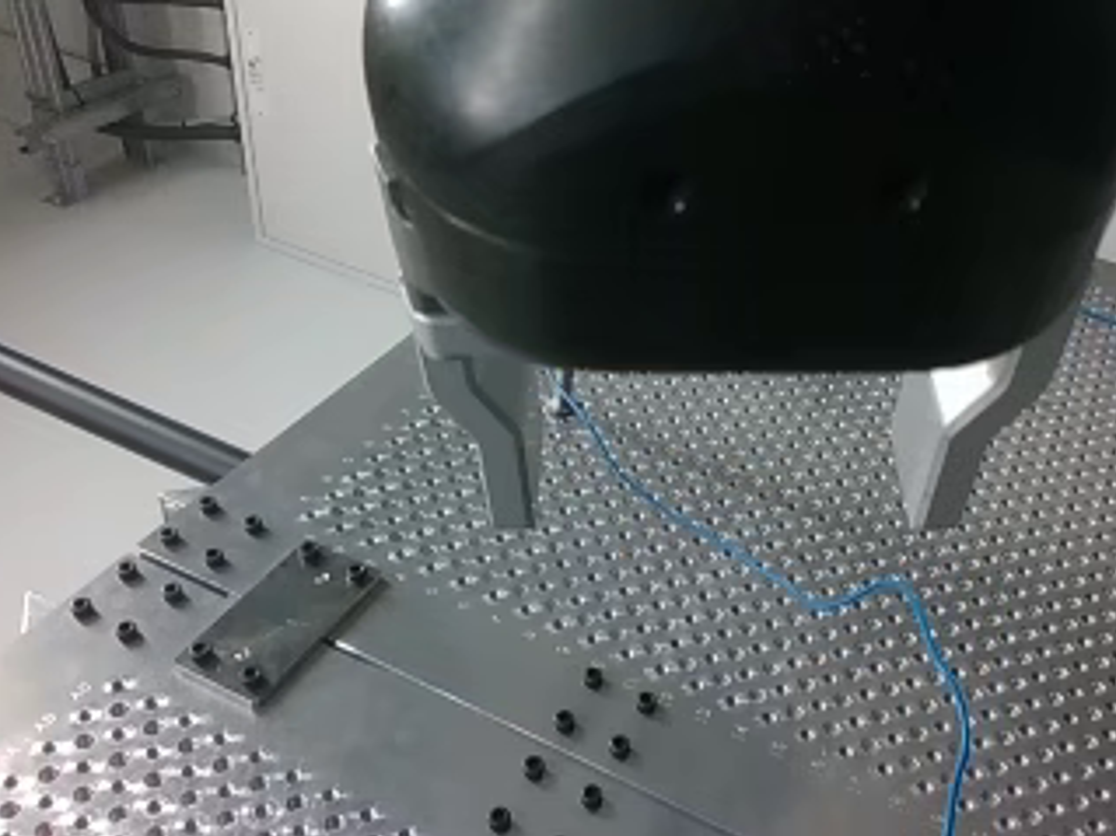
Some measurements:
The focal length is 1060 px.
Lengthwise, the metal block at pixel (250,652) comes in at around 9.3 cm.
